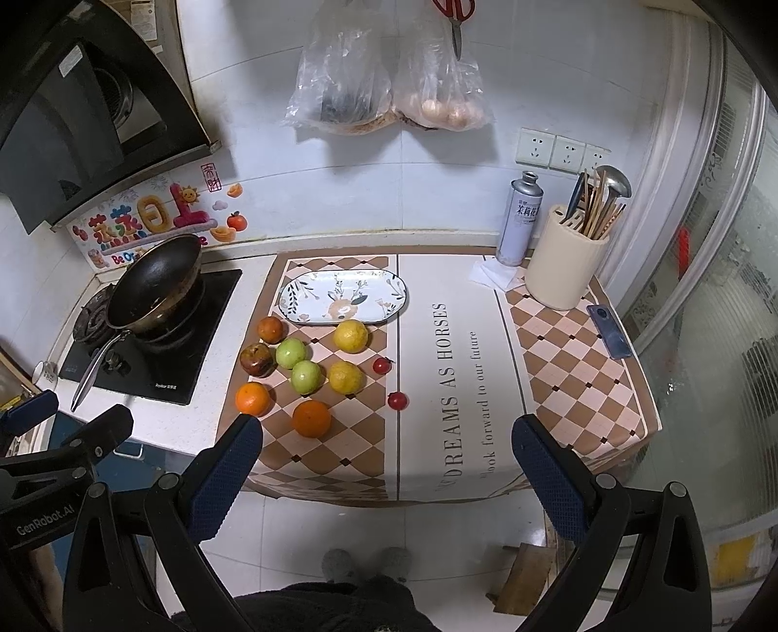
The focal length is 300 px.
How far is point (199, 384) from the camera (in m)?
0.53
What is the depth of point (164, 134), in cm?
39.1
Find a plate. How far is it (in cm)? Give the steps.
Pixel: (325, 297)
Edge pixels: (279, 297), (406, 296)
Apparent size = √((406 - 279)² + (297 - 296)²) = 127 px
True size ≈ 28.0 cm
Distance = focal length × true size / apparent size = 300 × 28.0 / 127 = 66.1 cm
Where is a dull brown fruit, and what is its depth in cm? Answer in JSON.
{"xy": [255, 359], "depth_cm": 50.9}
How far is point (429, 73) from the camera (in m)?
0.36
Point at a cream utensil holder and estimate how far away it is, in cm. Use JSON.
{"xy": [565, 259], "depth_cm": 52.2}
